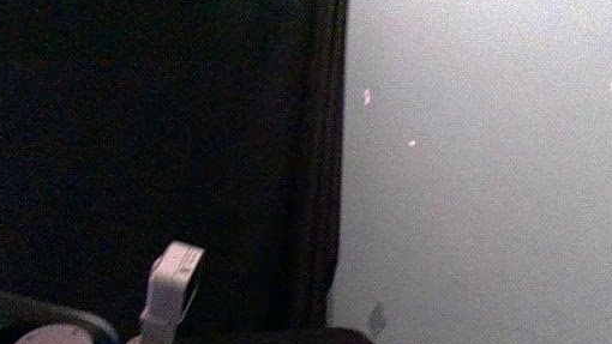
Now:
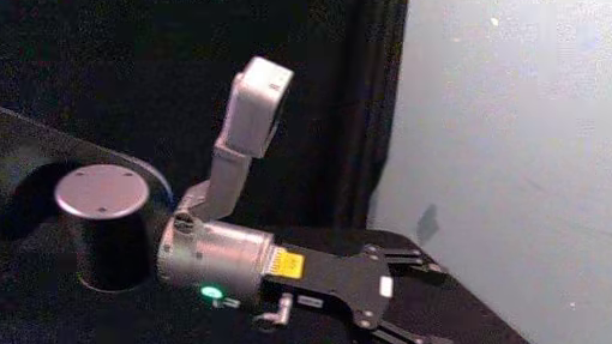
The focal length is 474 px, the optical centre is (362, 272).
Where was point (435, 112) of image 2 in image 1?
[373, 218]
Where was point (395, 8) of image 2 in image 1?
[331, 130]
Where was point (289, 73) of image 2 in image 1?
[200, 253]
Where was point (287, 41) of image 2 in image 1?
[236, 165]
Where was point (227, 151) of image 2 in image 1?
[151, 321]
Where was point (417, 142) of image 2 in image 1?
[361, 244]
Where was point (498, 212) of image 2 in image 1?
[433, 309]
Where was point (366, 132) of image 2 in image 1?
[316, 237]
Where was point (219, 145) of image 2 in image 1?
[144, 316]
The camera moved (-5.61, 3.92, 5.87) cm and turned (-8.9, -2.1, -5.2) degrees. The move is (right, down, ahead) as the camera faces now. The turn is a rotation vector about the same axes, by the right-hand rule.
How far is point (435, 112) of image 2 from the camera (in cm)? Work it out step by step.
Same point in image 1: (373, 218)
Lens distortion: small
Corrected for the turn = (373, 218) rotated by (8.9, 2.1, 5.2) degrees = (399, 143)
Shift in x = 399 - 435 = -36 px
Pixels from centre = 399 - 362 = 37 px
Depth = (focal length * move right - pixels from centre * move ahead) / shift = (474 * (-5.61) - 37 * 5.87) / (-36) = (-2659.14 - 217.19) / (-36) = -2876.33 / (-36) = 79.9 cm
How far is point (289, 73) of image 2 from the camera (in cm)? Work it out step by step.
Same point in image 1: (200, 253)
Lens distortion: small
Corrected for the turn = (200, 253) rotated by (8.9, 2.1, 5.2) degrees = (222, 165)
Shift in y = 165 - 73 = 92 px
Pixels from centre = 165 - 272 = -107 px
Depth = (focal length * move down - pixels from centre * move ahead) / shift = (474 * 3.92 - (-107) * 5.87) / 92 = (1858.08 - (-628.09)) / 92 = 2486.17 / 92 = 27.0 cm
